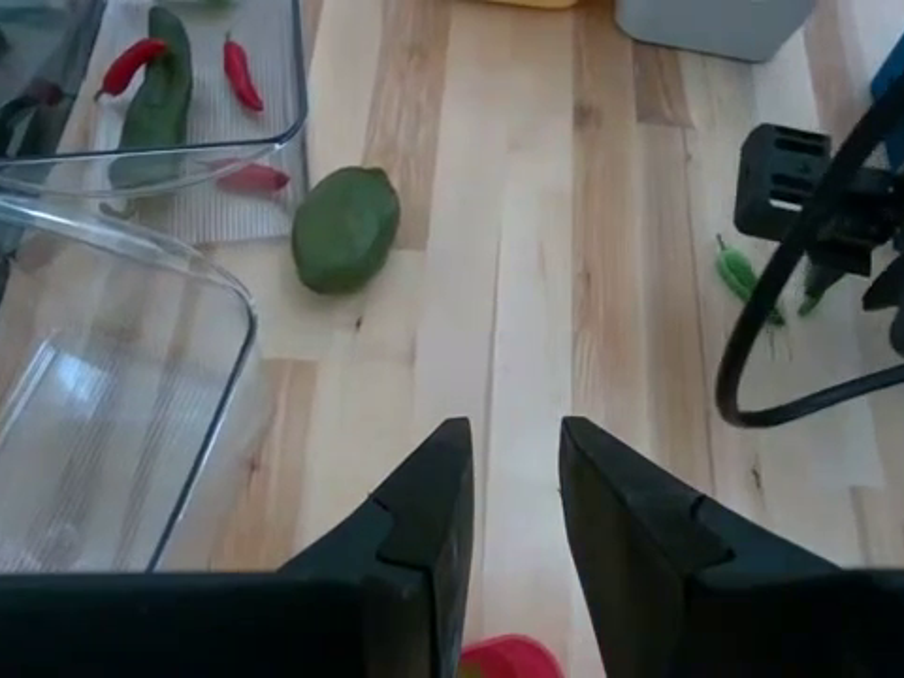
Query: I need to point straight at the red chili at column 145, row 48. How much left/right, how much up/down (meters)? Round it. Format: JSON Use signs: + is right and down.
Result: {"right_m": -0.20, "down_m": -0.09}
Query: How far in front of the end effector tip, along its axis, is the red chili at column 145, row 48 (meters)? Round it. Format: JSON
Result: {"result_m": 0.30}
